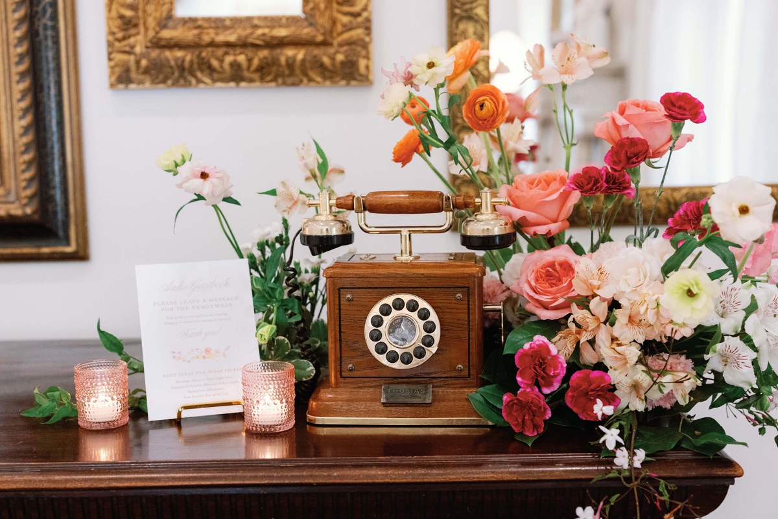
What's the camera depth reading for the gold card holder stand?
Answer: About 1.09 meters
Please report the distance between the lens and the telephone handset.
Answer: About 1.05 meters
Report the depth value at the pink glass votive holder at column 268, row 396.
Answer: About 1.04 meters
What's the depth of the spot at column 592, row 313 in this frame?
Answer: About 0.98 meters
